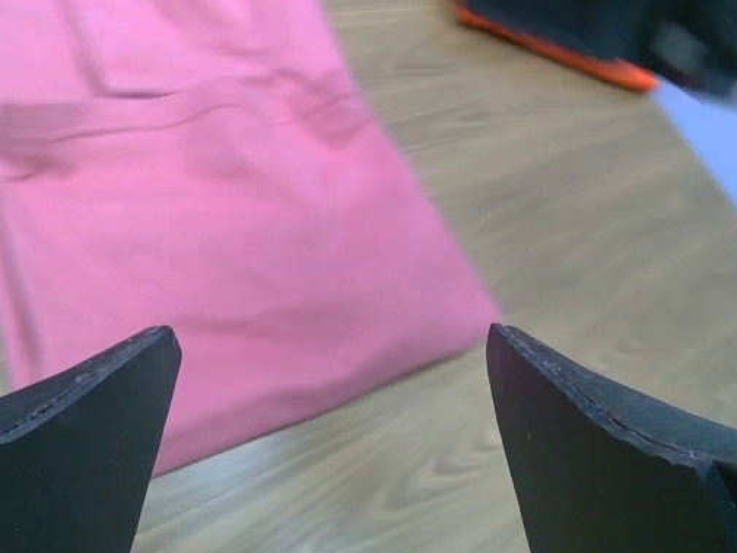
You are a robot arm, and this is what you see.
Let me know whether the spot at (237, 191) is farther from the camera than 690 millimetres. nope
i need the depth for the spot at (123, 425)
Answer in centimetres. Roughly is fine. 12 centimetres
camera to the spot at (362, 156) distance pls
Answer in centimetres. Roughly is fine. 39 centimetres
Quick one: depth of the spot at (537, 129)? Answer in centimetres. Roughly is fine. 49 centimetres
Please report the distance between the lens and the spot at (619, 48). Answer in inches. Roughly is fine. 7 inches
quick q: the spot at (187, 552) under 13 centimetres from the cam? nope
